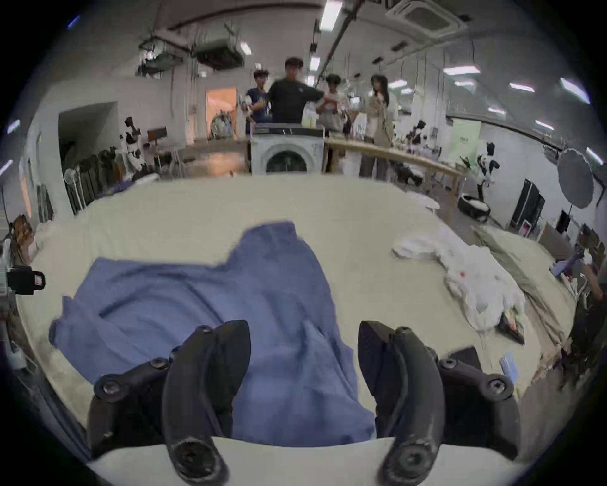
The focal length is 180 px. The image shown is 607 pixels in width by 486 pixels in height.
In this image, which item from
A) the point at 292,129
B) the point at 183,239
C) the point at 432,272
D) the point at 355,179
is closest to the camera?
the point at 432,272

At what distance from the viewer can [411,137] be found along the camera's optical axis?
3.238m

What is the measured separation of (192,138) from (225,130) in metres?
5.171

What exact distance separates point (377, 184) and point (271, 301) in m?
0.892

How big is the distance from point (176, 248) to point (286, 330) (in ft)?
1.110

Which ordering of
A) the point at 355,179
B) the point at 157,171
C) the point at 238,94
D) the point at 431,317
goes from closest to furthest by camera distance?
the point at 431,317
the point at 355,179
the point at 157,171
the point at 238,94

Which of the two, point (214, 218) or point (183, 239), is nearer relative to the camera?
point (183, 239)

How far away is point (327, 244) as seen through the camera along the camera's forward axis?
1.378 ft

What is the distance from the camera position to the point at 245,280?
30.5cm

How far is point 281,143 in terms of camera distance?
127.2 centimetres

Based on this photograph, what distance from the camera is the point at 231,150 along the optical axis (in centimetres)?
138.9

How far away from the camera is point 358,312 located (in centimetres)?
27.5

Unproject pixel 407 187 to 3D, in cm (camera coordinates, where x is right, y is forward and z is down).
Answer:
(232.7, 349.0, -125.5)

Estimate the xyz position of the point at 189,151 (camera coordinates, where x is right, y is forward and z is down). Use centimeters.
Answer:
(-106.2, 131.6, -85.4)

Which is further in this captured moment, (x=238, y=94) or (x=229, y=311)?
(x=238, y=94)

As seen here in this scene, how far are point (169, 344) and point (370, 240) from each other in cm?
48.2

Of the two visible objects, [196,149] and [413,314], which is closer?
[413,314]

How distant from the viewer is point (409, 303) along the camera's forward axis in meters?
0.286

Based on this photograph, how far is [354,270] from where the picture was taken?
1.162ft

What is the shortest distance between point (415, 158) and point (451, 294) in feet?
5.080

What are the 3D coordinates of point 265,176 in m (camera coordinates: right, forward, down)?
(-0.195, 0.869, -0.340)

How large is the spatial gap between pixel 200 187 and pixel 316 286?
2.447 ft

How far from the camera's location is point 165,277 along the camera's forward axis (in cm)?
29.9
